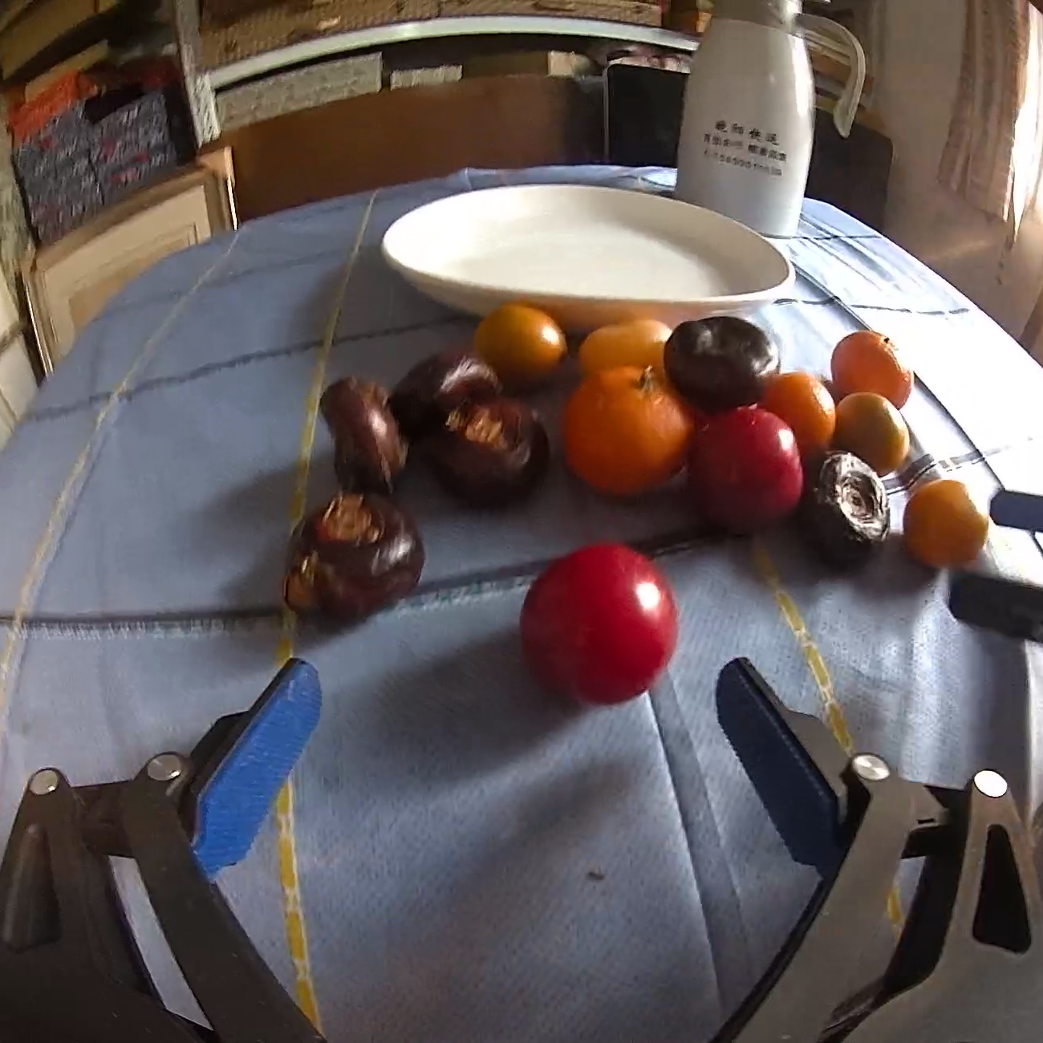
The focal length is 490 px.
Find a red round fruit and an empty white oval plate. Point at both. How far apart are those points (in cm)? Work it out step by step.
Red round fruit: pixel (598, 622), depth ≈ 10.6 cm
Empty white oval plate: pixel (589, 257), depth ≈ 29.6 cm
Offset across the image ≈ 20.6 cm
Depth offset = 29.6 - 10.6 = 19.0 cm
Distance = sqrt(offset across the image^2 + depth offset^2) = sqrt(20.6^2 + 19.0^2) = 28.0 cm
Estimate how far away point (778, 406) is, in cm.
16.4
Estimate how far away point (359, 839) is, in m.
0.103
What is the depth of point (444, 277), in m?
0.204
